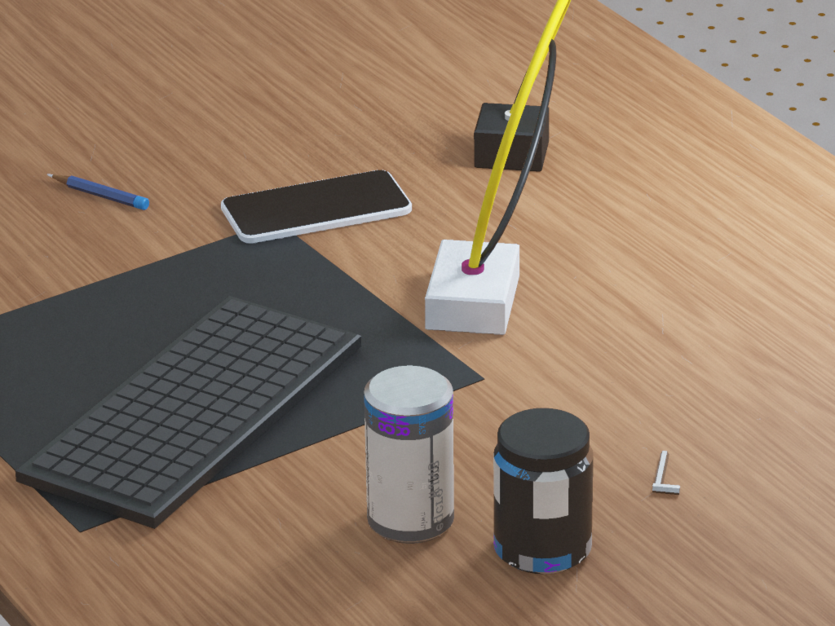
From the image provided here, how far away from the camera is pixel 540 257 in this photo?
293.7 centimetres

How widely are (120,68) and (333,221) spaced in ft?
1.240

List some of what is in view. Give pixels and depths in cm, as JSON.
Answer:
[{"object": "pencil", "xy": [103, 191], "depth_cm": 303.1}, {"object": "hex key", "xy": [660, 477], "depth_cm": 263.7}]

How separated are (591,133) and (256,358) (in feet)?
1.652

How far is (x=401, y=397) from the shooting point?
8.283 feet

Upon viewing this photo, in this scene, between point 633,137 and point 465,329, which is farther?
point 633,137

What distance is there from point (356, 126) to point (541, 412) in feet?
2.222

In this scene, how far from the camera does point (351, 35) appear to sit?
330.6 cm

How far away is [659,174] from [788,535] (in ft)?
1.867

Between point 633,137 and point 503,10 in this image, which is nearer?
point 633,137

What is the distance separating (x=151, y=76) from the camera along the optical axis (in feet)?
10.623

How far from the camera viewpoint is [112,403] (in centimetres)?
271.4

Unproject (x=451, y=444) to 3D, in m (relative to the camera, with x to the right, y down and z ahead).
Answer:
(0.025, 0.098, 2.552)

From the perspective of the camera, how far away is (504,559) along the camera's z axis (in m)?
2.543

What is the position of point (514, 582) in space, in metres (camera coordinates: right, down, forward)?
(0.072, 0.200, 2.532)

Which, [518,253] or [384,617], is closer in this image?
[384,617]

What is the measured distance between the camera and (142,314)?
112.76 inches

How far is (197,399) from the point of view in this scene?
2718mm
